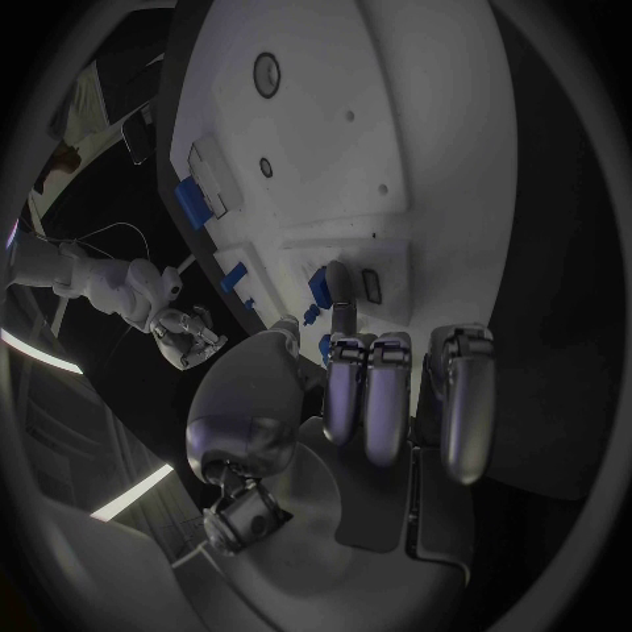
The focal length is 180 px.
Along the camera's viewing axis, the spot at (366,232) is 4.1 in out.
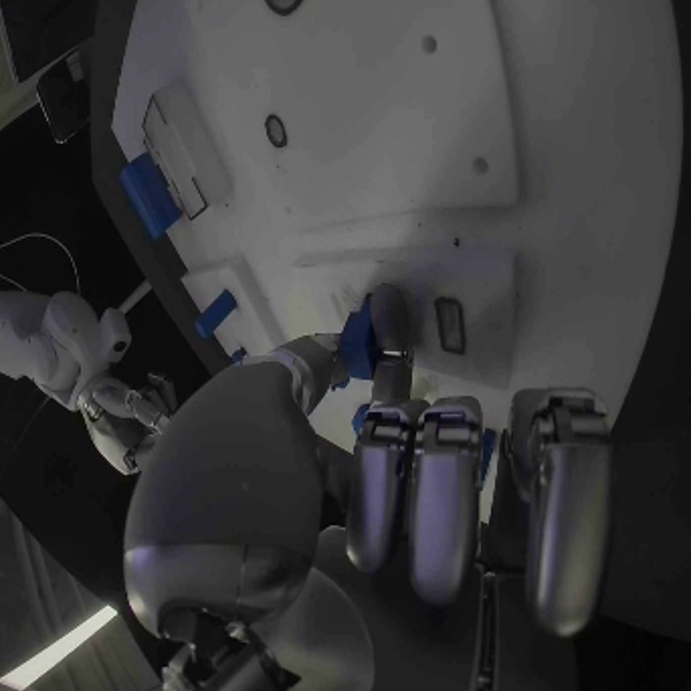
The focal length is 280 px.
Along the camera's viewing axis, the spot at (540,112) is 2.2 in out.
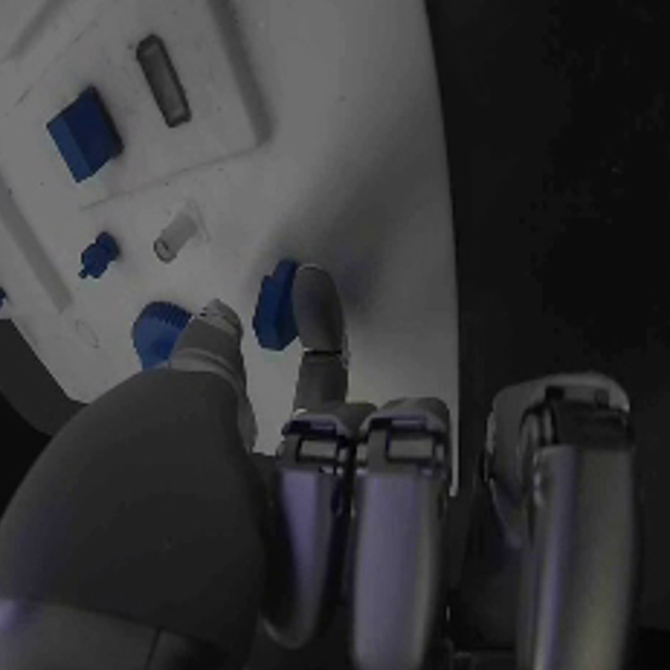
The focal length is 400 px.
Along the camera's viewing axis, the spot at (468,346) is 5.9 in out.
